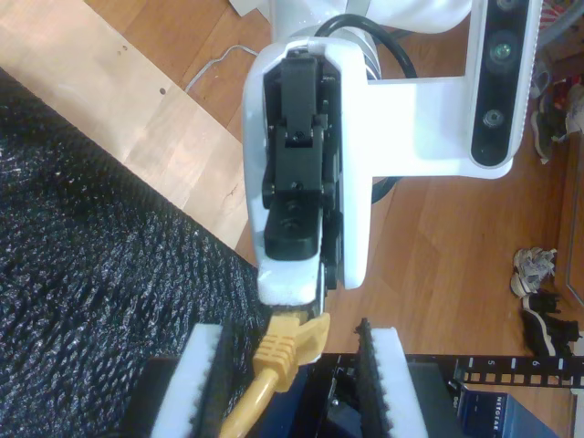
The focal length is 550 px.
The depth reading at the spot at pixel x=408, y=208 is 2.42 meters.
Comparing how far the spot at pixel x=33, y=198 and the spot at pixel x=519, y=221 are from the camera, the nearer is the spot at pixel x=33, y=198.
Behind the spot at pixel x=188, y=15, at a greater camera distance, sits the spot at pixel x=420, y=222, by 0.77 meters.
